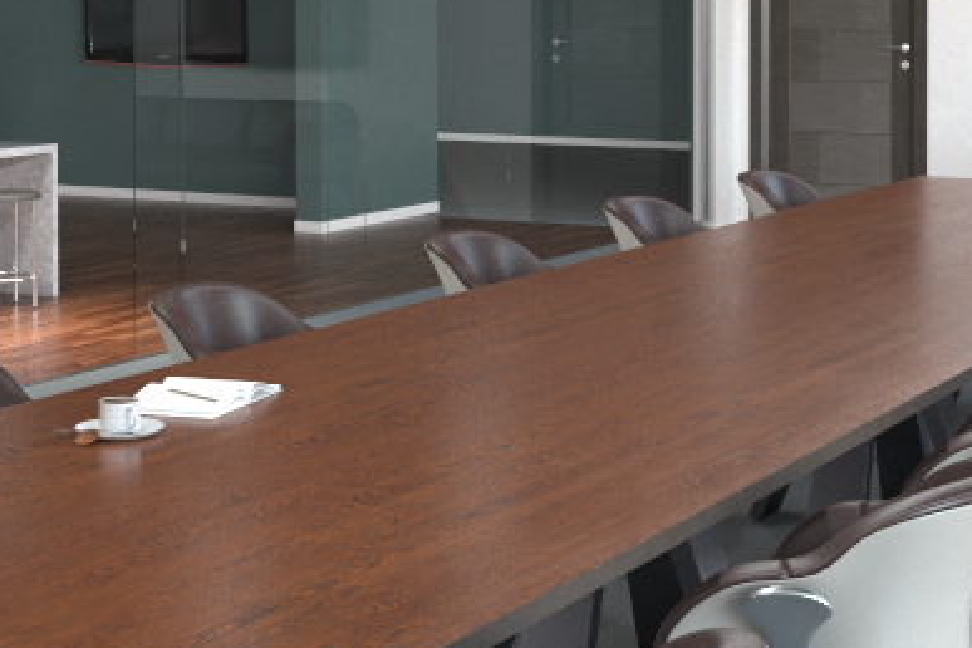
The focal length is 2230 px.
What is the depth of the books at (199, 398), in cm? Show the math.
Endpoints: (135, 395), (278, 395)
Actual size ≈ 25.3 cm
Size in the image = 278 - 135 = 143 px
Distance = focal length × actual size / size in the image = 2230 × 25.3 / 143 = 394.5 cm
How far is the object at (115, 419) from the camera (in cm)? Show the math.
Endpoints: (78, 423), (166, 425)
Actual size ≈ 14.6 cm
Size in the image = √((166 - 78)² + (425 - 423)²) = 88 px
Distance = focal length × actual size / size in the image = 2230 × 14.6 / 88 = 370.0 cm
